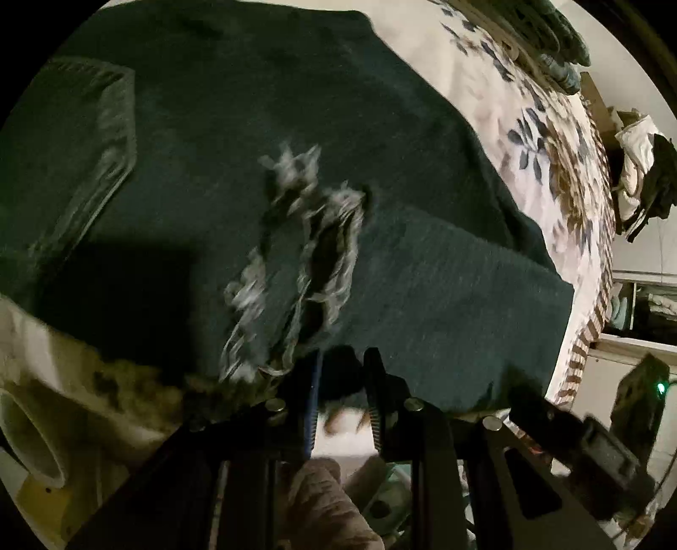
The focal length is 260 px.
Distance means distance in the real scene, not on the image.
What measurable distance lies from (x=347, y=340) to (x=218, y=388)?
6.7 cm

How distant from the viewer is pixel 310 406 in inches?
3.11

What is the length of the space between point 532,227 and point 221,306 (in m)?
0.217

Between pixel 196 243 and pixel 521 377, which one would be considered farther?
pixel 521 377

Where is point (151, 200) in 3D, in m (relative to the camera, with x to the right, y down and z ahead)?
(-0.081, -0.037, 0.085)

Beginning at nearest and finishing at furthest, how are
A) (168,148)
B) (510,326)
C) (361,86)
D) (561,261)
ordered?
(168,148), (361,86), (510,326), (561,261)

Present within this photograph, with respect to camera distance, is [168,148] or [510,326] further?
[510,326]

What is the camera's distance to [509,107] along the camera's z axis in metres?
0.152

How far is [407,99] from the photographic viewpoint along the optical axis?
0.384 ft

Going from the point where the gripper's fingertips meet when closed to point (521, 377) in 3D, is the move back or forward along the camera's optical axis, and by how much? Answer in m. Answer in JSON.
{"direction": "forward", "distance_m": 0.050}

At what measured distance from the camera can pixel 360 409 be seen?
0.451ft

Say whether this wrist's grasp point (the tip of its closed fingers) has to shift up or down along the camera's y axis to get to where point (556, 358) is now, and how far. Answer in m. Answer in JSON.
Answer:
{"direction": "down", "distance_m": 0.038}

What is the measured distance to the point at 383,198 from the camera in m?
0.119

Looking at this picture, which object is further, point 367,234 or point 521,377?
point 521,377

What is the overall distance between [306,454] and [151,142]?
0.136m

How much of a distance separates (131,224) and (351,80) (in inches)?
5.00

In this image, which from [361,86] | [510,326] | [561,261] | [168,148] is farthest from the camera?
[561,261]

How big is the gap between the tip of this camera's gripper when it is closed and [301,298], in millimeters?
39

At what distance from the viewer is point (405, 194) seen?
12.7 centimetres

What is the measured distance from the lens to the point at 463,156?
0.135 metres

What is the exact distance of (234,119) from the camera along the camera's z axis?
0.090 metres

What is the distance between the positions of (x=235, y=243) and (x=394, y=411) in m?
0.088

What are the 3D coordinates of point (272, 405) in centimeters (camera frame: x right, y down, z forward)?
(-2.2, 3.8, 7.6)

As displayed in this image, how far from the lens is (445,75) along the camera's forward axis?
4.80 inches

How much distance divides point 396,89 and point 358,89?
0.025 metres

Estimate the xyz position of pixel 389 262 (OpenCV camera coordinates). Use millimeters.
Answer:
(24, -12, 124)

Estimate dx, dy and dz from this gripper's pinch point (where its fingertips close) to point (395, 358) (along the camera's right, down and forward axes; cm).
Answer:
(3.0, 0.4, 0.4)
